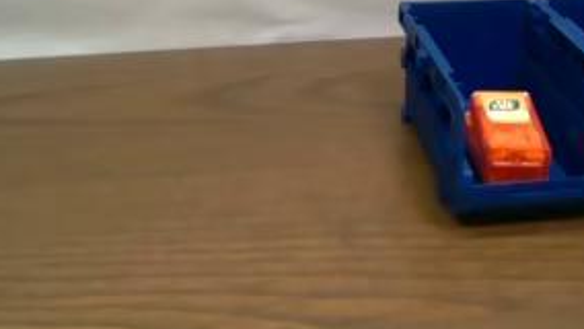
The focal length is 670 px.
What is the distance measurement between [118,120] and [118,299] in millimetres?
195

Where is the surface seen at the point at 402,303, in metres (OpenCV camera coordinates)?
(0.057, 0.071, 0.343)

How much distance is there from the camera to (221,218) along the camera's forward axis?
0.408m

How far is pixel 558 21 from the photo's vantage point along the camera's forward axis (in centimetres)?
42.6

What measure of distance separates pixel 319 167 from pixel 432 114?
3.37 inches

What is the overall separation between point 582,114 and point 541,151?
0.153 ft

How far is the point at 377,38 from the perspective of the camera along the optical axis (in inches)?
24.47

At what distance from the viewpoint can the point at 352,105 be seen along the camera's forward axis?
51.7cm

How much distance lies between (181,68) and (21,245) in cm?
24.2

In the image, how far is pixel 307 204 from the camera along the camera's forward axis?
0.417 metres

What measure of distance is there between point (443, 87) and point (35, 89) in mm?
353

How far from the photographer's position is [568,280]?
350mm

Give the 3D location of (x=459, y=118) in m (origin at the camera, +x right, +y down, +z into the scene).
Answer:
(0.092, -0.026, 0.364)

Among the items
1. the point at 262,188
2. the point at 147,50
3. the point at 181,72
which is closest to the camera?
the point at 262,188

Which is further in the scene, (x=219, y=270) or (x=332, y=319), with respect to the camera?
(x=219, y=270)

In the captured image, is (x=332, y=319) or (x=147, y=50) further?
(x=147, y=50)

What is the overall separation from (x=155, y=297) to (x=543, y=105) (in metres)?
0.280

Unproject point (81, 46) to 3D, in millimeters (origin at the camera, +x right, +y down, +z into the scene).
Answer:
(-194, -109, 613)

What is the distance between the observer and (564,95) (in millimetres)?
420

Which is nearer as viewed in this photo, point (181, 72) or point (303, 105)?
point (303, 105)

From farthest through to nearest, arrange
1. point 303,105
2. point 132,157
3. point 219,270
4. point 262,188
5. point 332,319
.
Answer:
point 303,105 → point 132,157 → point 262,188 → point 219,270 → point 332,319

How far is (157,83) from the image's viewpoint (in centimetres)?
56.6

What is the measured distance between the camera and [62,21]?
0.599m
